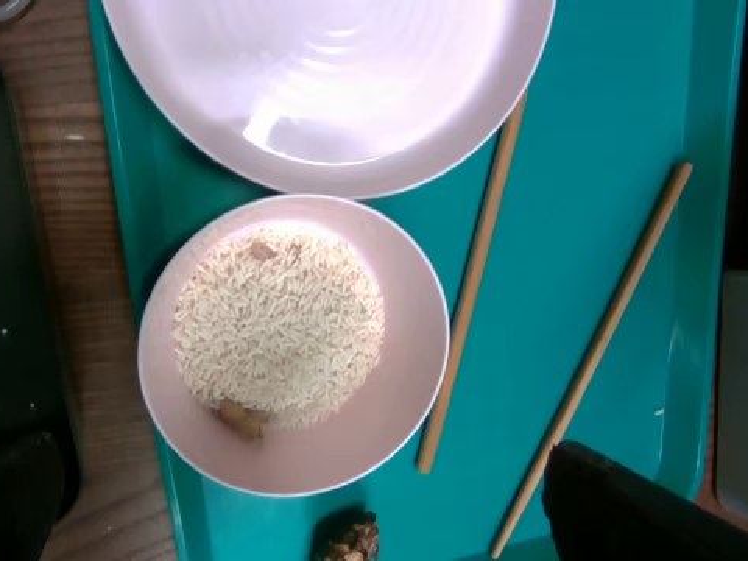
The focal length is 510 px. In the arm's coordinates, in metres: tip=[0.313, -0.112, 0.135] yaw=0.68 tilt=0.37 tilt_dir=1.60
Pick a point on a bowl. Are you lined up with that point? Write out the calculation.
Bowl: pixel (306, 460)
Where the gripper would land: (237, 315)
Error right in the picture ≈ 0.027 m
Error up in the picture ≈ -0.062 m
Picture right, in the arm's axes = (cos(yaw), sin(yaw)) = (cos(0.68), sin(0.68)) = (0.778, 0.629)
Picture up, in the arm's axes = (-sin(yaw), cos(yaw)) = (-0.629, 0.778)
Move = error right × picture right + error up × picture up = 0.027 × (0.778, 0.629) + (-0.062) × (-0.629, 0.778) = (0.060, -0.031) m
Goal = tip + move = (0.313, -0.112) + (0.060, -0.031) = (0.373, -0.143) m
Length of the move = √(0.060² + (-0.031)²) = 0.068 m
Lined up (within 0.02 m)? 0.068 ≥ 0.02, so no
